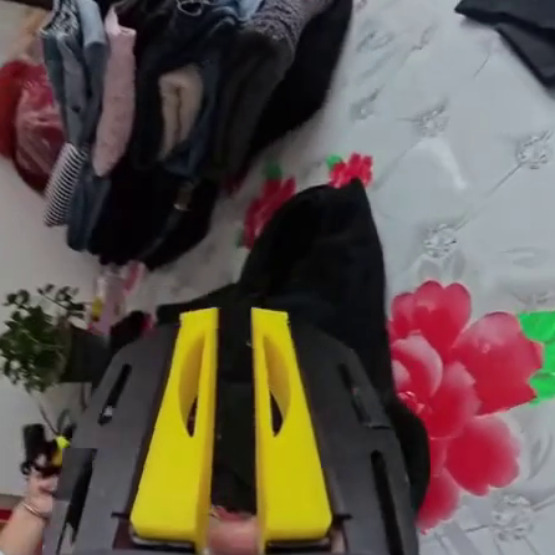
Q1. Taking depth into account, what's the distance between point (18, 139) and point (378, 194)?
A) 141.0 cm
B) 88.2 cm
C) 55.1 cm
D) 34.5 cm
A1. A

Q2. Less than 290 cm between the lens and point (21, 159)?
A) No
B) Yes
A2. B

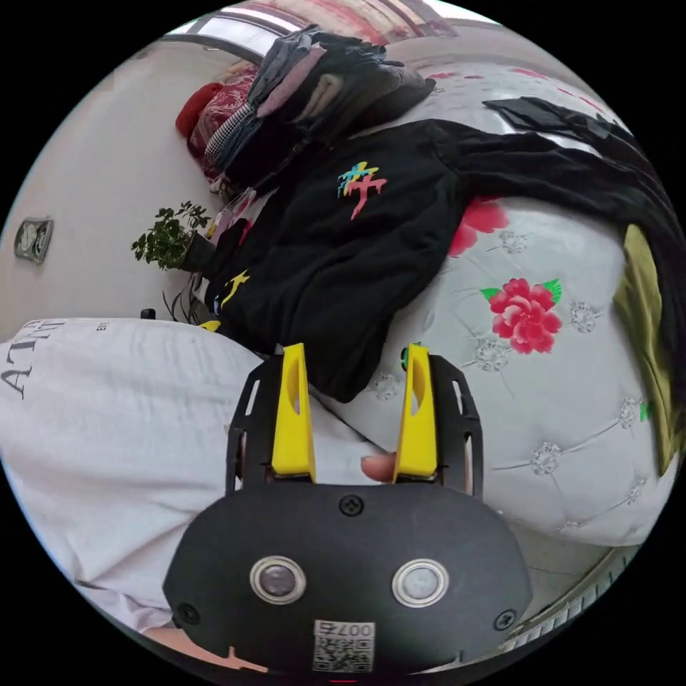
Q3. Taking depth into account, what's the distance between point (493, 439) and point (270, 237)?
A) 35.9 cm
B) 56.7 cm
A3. B

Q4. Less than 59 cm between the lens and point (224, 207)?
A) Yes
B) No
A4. B

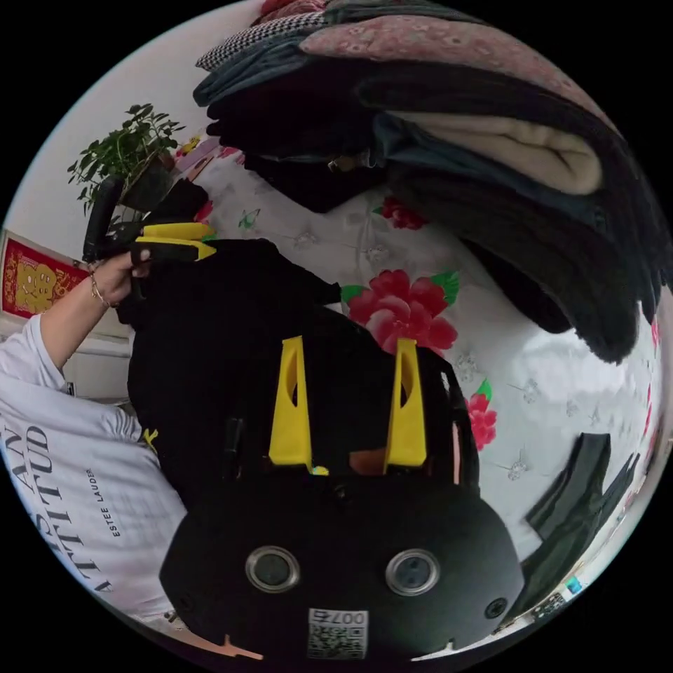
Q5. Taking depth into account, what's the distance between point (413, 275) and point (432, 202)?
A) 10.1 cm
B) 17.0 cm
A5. A

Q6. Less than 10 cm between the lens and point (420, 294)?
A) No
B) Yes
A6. A

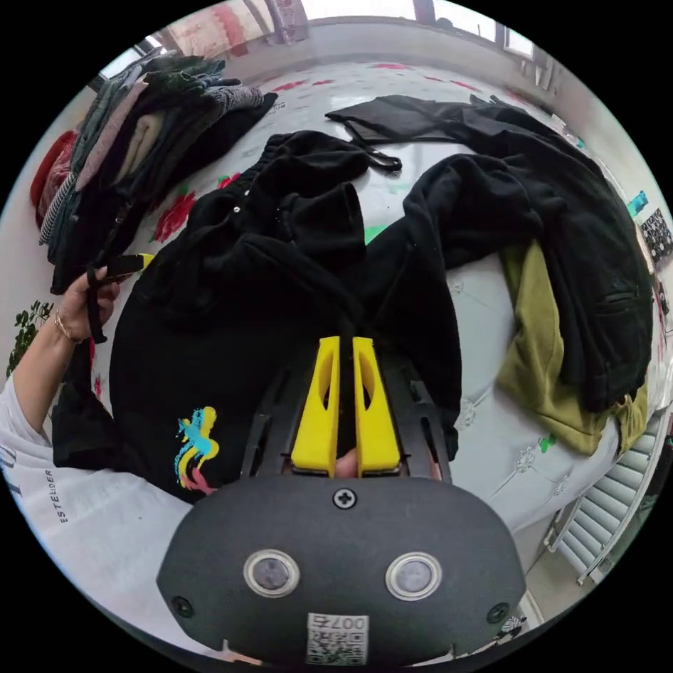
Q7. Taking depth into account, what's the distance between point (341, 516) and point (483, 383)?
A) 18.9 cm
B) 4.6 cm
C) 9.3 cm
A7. A

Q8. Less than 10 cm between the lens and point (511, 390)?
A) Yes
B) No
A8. B

